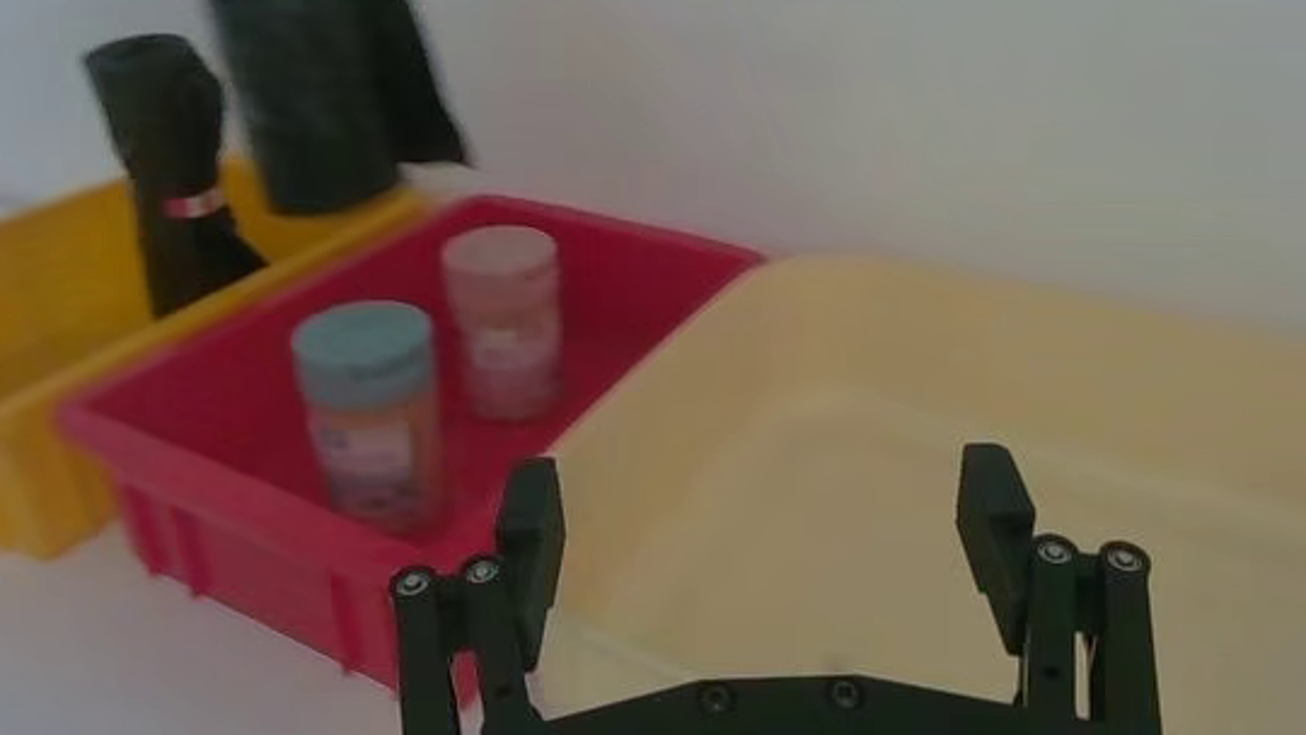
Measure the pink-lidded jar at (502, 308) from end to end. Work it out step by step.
True size ~ 8.9 cm
Opposite edges: (499, 225), (507, 419)
Size in the image = sqrt((507 - 499)**2 + (419 - 225)**2) = 194 px
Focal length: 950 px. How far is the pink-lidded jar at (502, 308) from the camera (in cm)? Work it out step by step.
Distance from the camera = focal length * true size / size in the image = 950 * 8.9 / 194 = 43.6 cm
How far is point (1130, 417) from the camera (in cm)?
41.2
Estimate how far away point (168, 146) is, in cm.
42.7
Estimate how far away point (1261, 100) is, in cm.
36.3
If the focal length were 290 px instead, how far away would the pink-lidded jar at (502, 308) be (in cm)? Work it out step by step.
Distance from the camera = focal length * true size / size in the image = 290 * 8.9 / 194 = 13.3 cm
